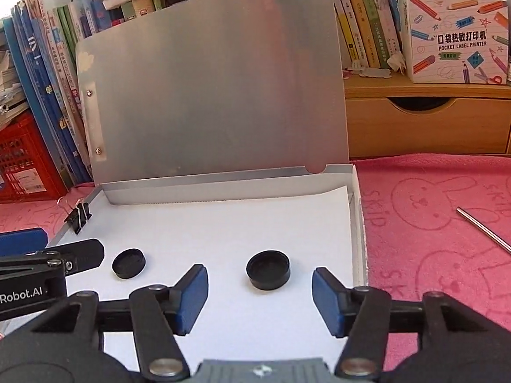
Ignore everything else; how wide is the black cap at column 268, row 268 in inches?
1.3
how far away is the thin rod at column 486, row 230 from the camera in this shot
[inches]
9.4
